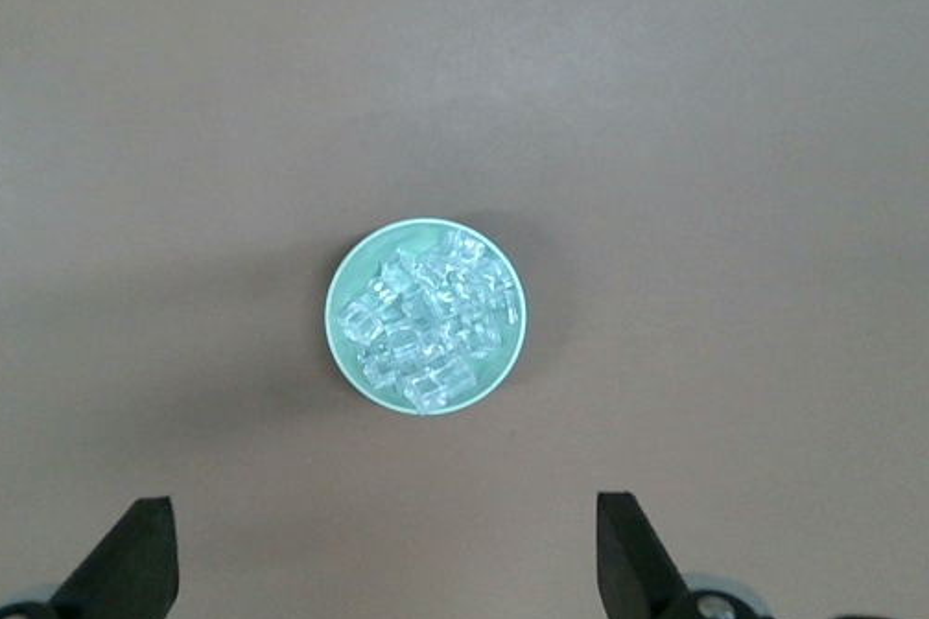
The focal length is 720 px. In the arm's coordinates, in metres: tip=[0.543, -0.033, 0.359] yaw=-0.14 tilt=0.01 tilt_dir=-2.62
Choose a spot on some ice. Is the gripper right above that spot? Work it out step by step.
Ice: pixel (430, 317)
Spot straight below the gripper: (417, 278)
Offset right in the image ≈ 0.009 m
Offset up in the image ≈ -0.027 m
Image right, in the arm's axes = (cos(yaw), sin(yaw)) = (cos(-0.14), sin(-0.14)) = (0.990, -0.140)
Image up, in the arm's axes = (-sin(yaw), cos(yaw)) = (0.140, 0.990)
Move = offset right * image right + offset up * image up = 0.009 * (0.990, -0.140) + (-0.027) * (0.140, 0.990) = (0.005, -0.028) m
New position = tip + move = (0.543, -0.033) + (0.005, -0.028) = (0.548, -0.061) m
Length of the move = sqrt(0.005^2 + (-0.028)^2) = 0.028 m
Lined up (within 0.02 m)? 0.028 >= 0.02, so no
